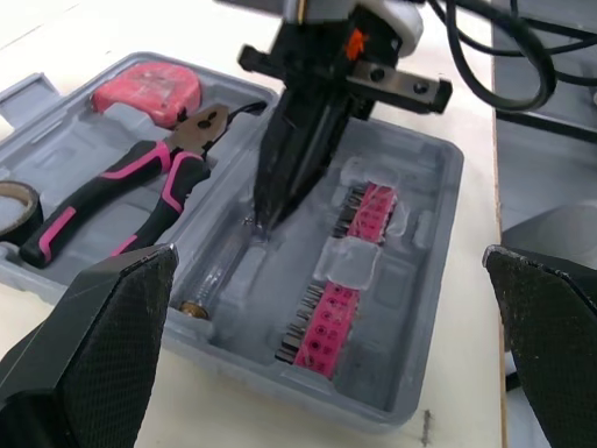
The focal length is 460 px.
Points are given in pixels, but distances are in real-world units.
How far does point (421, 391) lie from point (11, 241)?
0.668 feet

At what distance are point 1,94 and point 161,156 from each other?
9.8 cm

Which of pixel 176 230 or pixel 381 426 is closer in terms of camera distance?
pixel 381 426

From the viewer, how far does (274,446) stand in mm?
173

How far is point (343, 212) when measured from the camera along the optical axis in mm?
254

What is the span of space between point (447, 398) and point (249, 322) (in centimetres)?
9.2

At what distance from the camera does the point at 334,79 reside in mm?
193

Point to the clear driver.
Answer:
(222, 276)

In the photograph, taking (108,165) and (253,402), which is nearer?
(253,402)

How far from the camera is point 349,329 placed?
0.202m

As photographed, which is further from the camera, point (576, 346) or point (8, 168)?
point (8, 168)

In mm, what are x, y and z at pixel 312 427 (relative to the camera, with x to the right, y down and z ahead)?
(5, 81, 180)

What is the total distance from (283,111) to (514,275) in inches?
5.76

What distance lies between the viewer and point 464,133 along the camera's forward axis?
35.1cm

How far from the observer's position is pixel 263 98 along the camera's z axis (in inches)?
12.58

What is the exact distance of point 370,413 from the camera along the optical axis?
0.562ft

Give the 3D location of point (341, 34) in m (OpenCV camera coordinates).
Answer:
(0.018, -0.078, 0.187)

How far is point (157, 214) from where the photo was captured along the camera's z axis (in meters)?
0.231
